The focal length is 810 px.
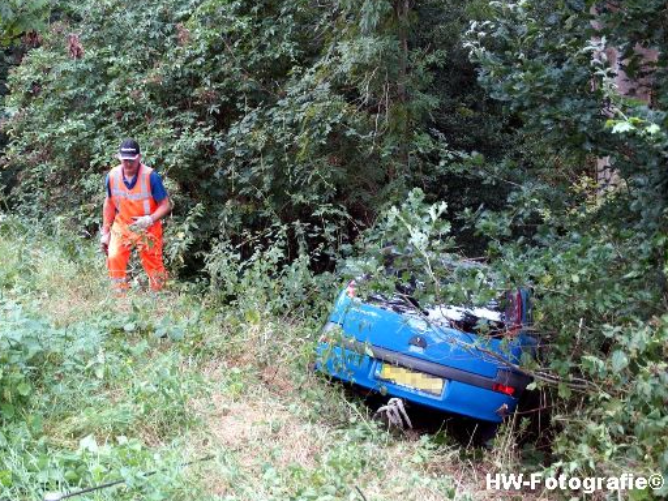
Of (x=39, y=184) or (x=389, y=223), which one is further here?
(x=39, y=184)

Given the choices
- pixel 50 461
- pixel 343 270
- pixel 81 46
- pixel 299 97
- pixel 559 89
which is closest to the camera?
pixel 50 461

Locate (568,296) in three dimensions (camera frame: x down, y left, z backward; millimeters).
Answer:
(283, -1429, -4937)

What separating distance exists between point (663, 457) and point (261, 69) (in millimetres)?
9118

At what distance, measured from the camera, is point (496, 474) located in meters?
4.90

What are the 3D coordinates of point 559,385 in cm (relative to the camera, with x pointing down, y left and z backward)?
(80, -133, -480)

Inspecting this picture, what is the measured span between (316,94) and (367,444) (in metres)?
6.15

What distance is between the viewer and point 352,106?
1016cm

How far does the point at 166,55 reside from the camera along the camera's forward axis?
11.7 meters

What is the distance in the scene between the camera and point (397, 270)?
5341 mm

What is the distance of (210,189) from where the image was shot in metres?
11.5

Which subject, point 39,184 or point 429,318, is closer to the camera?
point 429,318

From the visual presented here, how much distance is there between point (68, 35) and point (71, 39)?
0.29m

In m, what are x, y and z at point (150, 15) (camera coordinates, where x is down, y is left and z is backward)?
(-3.52, 2.73, -12.19)

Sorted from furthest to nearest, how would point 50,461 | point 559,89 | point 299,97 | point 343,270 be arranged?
point 299,97, point 343,270, point 559,89, point 50,461

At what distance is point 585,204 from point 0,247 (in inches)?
249

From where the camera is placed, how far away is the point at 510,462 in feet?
16.4

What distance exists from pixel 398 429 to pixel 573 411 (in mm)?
1305

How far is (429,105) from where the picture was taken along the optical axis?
33.5ft

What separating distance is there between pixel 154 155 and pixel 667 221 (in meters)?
7.70

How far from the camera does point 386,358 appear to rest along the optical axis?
18.4 ft

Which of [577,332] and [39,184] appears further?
[39,184]

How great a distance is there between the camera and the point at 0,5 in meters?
6.97
